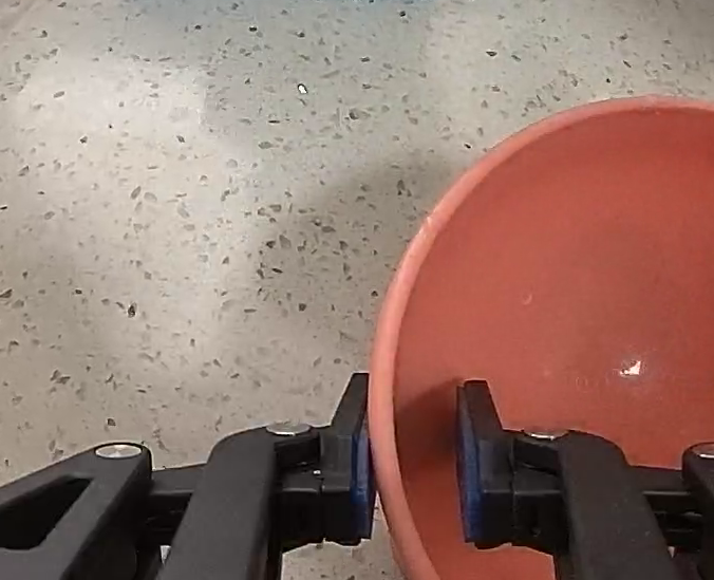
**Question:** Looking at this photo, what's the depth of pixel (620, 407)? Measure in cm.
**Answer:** 18.9

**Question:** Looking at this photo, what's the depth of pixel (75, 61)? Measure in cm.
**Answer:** 28.5

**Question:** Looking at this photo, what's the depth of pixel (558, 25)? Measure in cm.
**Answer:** 30.2

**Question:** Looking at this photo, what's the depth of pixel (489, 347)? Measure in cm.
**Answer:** 17.4

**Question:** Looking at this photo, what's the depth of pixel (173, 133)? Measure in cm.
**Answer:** 26.9

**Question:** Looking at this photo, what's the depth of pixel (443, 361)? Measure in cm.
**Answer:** 16.0

